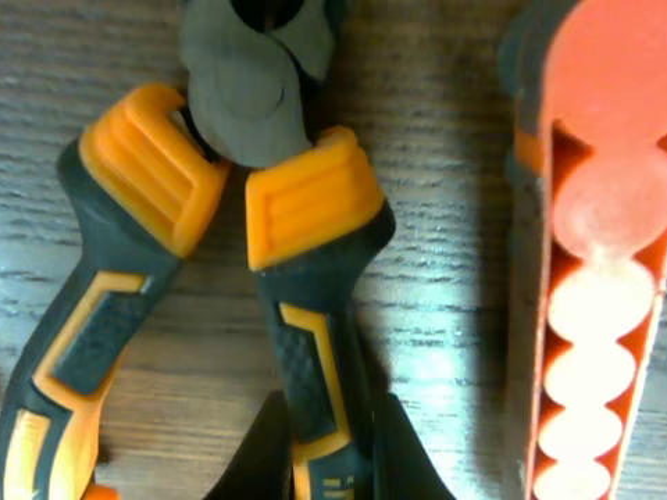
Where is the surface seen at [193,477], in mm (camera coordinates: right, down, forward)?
(-35, 56, 111)

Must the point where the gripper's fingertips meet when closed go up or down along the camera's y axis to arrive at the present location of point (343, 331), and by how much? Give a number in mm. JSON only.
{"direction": "up", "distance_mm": 22}

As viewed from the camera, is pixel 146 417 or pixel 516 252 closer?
pixel 516 252

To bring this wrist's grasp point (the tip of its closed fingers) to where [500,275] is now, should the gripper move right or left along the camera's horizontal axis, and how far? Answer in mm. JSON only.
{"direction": "right", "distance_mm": 32}

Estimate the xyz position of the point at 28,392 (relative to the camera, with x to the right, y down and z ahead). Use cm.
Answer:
(-5.1, 2.4, 7.4)

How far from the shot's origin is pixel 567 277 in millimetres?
59

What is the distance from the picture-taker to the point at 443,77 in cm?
6.8

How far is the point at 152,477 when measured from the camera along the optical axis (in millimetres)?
111

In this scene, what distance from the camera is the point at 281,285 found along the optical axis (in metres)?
0.07

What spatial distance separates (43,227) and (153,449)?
0.192ft

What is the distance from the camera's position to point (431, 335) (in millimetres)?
90

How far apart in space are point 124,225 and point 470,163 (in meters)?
0.06

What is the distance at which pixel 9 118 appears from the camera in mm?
72

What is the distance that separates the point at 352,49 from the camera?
67 mm

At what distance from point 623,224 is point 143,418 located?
10.1 centimetres

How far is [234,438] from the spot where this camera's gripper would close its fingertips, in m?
0.03

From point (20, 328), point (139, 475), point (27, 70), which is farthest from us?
point (139, 475)

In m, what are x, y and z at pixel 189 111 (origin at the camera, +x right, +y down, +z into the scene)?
(-0.021, -0.020, 0.065)

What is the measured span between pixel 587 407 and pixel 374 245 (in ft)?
0.14

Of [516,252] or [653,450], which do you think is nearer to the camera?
[516,252]

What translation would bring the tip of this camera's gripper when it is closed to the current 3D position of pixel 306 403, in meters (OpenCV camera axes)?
(-0.003, -0.010, -0.022)

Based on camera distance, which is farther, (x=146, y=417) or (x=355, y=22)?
(x=146, y=417)

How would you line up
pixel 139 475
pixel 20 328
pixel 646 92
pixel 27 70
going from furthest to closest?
pixel 139 475, pixel 20 328, pixel 27 70, pixel 646 92

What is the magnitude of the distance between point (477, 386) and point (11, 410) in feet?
0.29

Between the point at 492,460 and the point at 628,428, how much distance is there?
0.136 ft

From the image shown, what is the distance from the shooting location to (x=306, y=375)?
0.07m

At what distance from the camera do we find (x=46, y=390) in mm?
74
